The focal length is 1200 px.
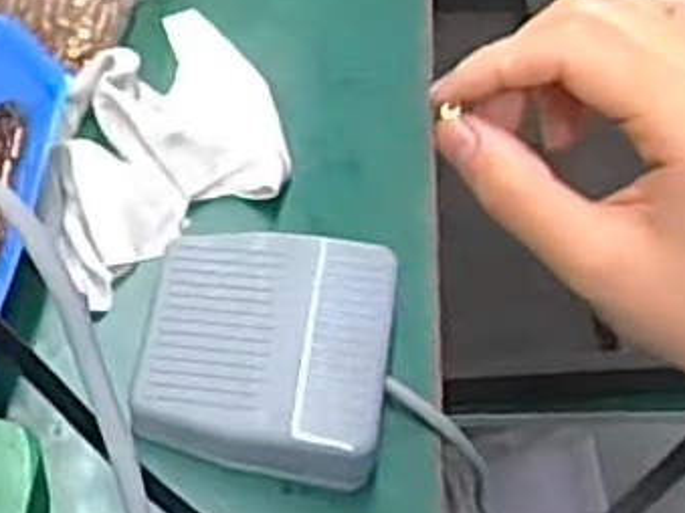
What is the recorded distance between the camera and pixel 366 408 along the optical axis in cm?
38.2

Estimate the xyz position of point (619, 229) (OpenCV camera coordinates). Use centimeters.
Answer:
(6.7, -0.6, 30.3)

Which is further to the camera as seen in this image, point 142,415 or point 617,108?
point 142,415

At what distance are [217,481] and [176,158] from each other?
119 millimetres

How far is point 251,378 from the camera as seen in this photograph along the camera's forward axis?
15.05 inches

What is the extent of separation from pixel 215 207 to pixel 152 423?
3.88 inches

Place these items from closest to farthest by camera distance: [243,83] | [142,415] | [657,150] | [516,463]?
[657,150]
[142,415]
[243,83]
[516,463]

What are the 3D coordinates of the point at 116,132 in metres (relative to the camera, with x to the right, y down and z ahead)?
(-0.083, -0.046, 0.436)

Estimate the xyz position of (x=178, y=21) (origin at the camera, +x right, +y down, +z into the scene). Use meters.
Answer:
(-0.066, -0.095, 0.483)

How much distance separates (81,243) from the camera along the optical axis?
0.42 meters

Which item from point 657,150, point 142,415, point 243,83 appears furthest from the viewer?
point 243,83

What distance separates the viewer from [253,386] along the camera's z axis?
0.38 meters

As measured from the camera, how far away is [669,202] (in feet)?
0.99

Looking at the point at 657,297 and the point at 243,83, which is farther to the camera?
the point at 243,83

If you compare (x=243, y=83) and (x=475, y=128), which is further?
(x=243, y=83)

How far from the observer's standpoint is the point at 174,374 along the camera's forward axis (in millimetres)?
386

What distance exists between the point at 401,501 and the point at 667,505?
2.244 feet

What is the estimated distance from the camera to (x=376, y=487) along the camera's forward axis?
39.7 centimetres

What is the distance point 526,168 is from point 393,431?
0.13 meters

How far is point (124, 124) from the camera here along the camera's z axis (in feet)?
1.41

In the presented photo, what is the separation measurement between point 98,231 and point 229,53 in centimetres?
9.7

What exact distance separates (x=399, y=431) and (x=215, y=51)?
170 mm

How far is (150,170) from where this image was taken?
0.43 metres
